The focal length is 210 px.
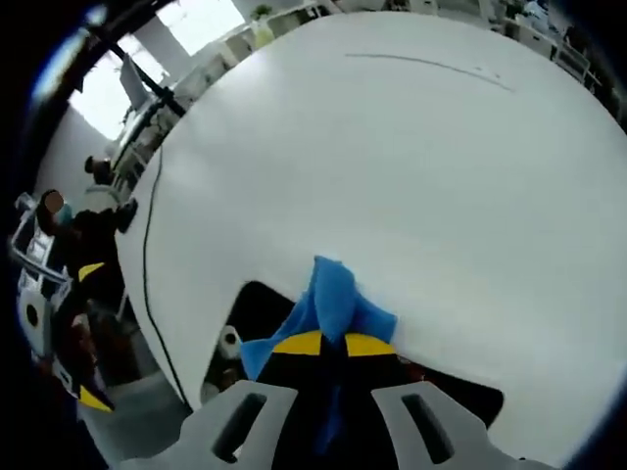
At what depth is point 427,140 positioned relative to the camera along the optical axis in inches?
6.22

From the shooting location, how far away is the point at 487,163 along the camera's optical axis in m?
0.13

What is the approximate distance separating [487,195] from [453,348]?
0.12 m

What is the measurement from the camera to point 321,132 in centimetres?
19.7

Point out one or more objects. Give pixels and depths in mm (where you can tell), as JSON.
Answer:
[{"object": "mirror", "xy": [260, 304]}, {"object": "cloth", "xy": [333, 294], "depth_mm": 113}]

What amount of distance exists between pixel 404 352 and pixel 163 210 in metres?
0.37

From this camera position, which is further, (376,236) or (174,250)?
(174,250)

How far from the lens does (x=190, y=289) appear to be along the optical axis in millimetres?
185

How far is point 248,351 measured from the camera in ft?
0.39

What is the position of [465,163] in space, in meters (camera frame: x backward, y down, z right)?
(-0.140, -0.067, 0.123)

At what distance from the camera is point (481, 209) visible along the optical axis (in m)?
0.12

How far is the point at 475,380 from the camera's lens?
88mm

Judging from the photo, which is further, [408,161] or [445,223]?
[408,161]

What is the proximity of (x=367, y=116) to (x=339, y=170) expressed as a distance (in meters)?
0.08

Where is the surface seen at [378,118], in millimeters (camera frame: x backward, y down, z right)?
(-182, -125, 56)

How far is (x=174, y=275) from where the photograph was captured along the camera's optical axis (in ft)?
0.66

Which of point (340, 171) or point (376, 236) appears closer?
point (376, 236)

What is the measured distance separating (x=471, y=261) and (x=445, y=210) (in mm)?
43
